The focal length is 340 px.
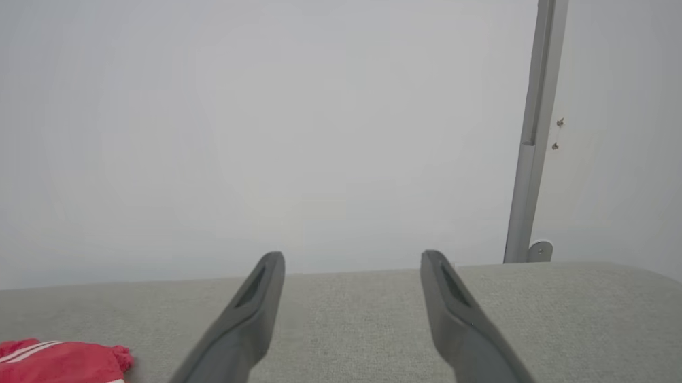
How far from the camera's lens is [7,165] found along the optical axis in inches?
21.27

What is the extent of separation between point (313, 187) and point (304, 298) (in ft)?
0.678

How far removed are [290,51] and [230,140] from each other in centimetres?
15.8

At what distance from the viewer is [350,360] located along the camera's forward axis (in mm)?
286

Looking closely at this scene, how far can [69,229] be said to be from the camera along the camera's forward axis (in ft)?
1.916

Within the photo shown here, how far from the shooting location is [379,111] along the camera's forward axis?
0.487 m

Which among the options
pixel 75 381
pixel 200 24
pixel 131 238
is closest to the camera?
pixel 75 381

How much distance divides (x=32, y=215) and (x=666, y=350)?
2.861 feet

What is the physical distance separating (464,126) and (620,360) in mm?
328

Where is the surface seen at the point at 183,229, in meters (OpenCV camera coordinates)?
(-0.268, 0.065, 0.575)

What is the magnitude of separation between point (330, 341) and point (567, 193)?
50.8 centimetres

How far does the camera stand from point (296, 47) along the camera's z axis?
18.05 inches

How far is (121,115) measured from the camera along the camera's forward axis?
503 mm

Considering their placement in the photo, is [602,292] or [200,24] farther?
[200,24]

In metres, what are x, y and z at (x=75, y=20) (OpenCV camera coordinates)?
(-0.358, -0.232, 0.453)

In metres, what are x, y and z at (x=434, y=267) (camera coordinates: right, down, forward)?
(0.027, 0.022, 0.095)

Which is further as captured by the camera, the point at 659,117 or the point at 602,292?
the point at 659,117

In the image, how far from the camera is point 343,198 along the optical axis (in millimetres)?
543

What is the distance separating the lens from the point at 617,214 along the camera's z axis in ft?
1.928

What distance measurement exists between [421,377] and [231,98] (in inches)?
16.66

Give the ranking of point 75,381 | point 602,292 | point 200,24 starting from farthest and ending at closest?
point 200,24 > point 602,292 > point 75,381

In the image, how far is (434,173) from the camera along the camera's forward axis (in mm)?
518

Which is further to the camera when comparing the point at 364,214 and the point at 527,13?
the point at 364,214
